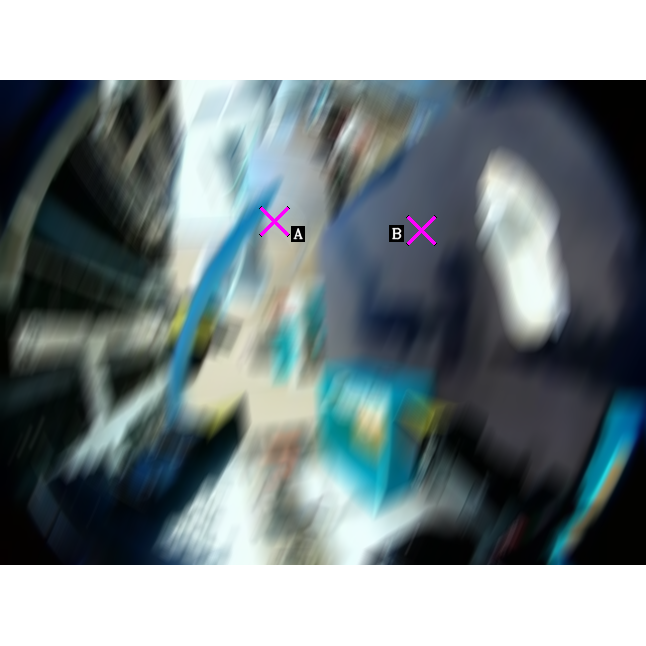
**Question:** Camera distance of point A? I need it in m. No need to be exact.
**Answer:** Approx. 2.0 metres

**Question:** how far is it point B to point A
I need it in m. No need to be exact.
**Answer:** Approx. 2.0 metres

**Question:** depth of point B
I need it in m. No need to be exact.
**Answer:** Approx. 0.4 metres

